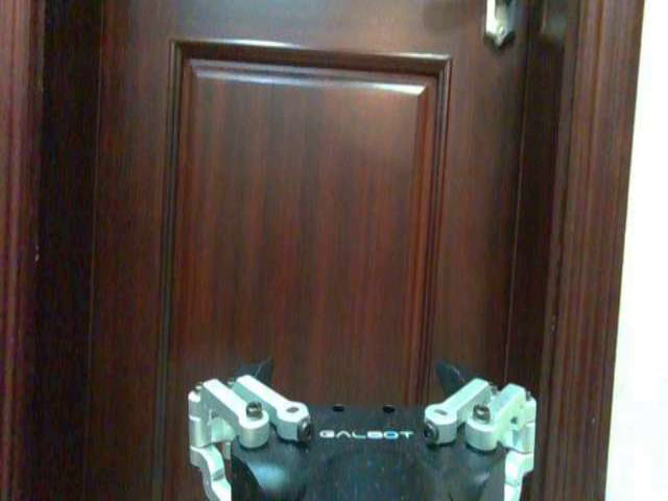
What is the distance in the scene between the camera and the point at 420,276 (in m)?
0.552

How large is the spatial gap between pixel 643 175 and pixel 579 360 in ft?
0.650

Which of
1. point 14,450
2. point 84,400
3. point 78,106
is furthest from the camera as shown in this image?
point 84,400

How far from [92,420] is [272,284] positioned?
35.6 cm

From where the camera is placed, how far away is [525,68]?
52.7 centimetres

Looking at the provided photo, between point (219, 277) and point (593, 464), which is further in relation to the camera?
point (219, 277)

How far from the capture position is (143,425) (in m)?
0.580

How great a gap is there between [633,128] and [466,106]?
0.211 metres

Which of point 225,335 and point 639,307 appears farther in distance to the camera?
point 225,335

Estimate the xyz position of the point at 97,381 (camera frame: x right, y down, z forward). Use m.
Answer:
(-0.412, 0.162, 0.569)

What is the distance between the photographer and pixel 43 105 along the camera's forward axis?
1.536 ft

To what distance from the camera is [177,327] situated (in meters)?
0.576

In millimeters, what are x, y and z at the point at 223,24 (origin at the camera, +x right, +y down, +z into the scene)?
(-190, -283, 550)

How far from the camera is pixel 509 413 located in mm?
148

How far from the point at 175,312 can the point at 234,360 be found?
0.385 ft

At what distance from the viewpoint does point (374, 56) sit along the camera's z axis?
1.775ft

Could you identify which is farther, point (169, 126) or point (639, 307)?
point (169, 126)

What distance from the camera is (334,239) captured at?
558 mm

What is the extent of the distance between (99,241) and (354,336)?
0.444 meters

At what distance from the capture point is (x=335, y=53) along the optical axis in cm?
54.3

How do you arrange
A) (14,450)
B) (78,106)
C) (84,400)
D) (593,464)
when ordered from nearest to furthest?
1. (593,464)
2. (14,450)
3. (78,106)
4. (84,400)

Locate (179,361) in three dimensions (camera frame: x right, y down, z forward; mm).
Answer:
(-277, 138, 578)

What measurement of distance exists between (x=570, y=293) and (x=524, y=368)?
10.9 centimetres
